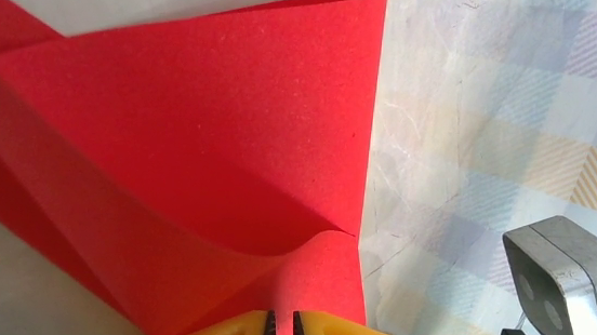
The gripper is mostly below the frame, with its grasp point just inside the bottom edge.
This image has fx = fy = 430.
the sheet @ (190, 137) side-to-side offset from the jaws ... Left 15 mm.
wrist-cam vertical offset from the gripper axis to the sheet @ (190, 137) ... Up 48 mm.
